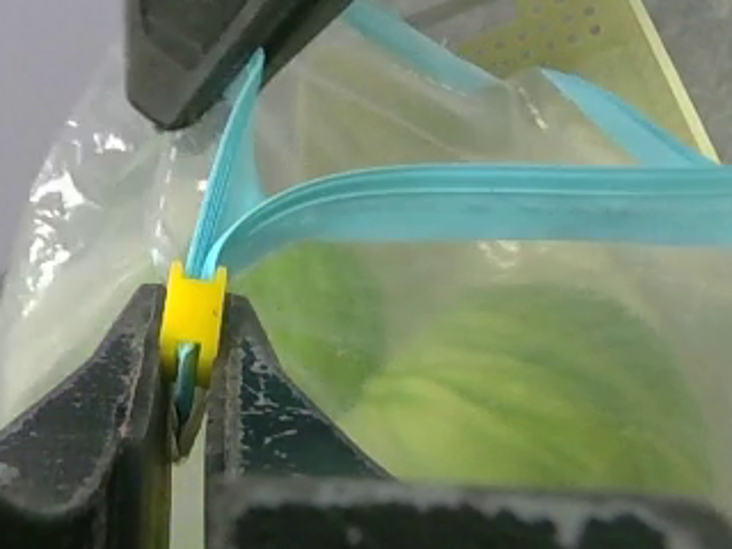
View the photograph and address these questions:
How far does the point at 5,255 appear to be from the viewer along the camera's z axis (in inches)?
29.27

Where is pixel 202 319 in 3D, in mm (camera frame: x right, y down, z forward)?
(-22, 6, 117)

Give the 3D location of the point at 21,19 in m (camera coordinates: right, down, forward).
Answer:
(-0.284, -0.211, 0.700)

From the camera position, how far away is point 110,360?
0.105 meters

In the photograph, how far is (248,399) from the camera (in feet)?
0.319

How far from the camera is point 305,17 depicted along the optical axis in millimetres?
192

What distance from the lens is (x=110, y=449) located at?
0.080m

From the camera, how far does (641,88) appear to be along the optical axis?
1.720 ft

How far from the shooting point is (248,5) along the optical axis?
17.1 centimetres

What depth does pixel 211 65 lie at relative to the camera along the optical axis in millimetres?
169

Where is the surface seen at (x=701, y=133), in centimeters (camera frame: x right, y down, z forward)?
(15.1, -6.5, 42.8)

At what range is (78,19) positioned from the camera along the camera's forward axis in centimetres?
74.4
